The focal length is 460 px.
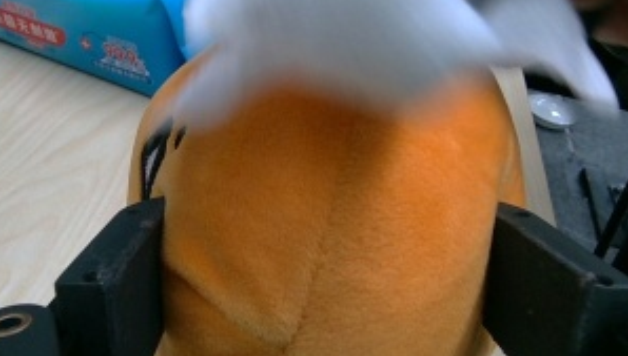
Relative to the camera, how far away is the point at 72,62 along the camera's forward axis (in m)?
0.262

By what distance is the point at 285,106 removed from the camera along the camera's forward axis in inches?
2.90

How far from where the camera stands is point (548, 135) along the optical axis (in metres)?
1.488

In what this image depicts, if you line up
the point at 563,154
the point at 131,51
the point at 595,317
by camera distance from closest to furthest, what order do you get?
the point at 595,317
the point at 131,51
the point at 563,154

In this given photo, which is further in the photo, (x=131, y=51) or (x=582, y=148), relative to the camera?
(x=582, y=148)

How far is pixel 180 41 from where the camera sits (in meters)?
0.238

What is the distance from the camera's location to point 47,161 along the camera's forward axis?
0.216 m

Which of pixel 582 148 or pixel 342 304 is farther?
pixel 582 148

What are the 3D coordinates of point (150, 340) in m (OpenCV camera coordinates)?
(-0.028, 0.028, 0.076)

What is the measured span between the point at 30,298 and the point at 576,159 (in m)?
1.543

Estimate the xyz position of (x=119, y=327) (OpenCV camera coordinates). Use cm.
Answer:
(-2.9, 2.2, 6.4)

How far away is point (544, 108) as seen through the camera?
5.082 feet

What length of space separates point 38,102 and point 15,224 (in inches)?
3.53

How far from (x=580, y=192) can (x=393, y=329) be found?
1437 millimetres

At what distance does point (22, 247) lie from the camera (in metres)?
0.179

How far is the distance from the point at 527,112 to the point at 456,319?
0.281 metres

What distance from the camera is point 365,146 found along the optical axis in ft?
0.235

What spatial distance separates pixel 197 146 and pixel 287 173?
0.018m

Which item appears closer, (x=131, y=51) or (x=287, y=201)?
(x=287, y=201)

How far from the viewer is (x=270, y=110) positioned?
0.244 ft

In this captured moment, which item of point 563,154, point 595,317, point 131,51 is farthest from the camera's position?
point 563,154

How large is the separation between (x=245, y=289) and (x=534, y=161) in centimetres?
25.6

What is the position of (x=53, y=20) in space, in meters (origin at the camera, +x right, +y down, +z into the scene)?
(-0.144, -0.088, 0.246)
